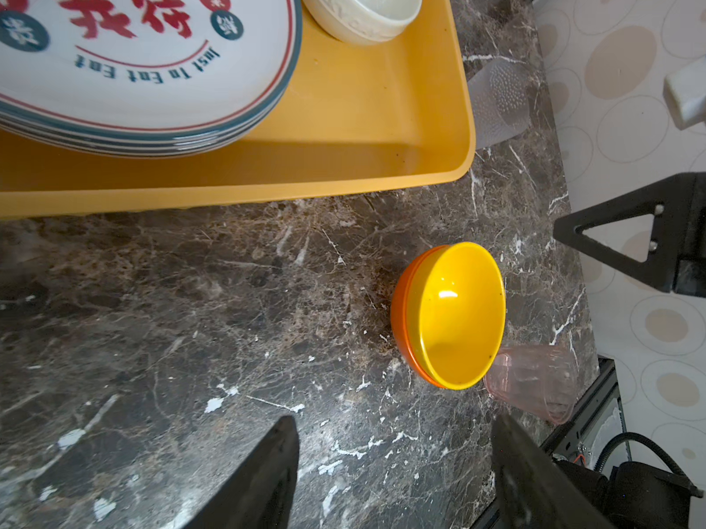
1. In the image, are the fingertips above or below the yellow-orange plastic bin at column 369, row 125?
below
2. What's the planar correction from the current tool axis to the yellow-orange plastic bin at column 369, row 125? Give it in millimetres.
left by 19 millimetres and up by 71 millimetres
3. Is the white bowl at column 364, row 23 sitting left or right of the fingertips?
left
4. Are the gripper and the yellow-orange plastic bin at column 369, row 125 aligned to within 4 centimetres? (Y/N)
N
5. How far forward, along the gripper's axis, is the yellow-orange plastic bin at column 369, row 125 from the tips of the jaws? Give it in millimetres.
251 millimetres
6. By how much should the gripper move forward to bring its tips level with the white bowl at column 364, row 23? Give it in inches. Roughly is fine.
8 inches
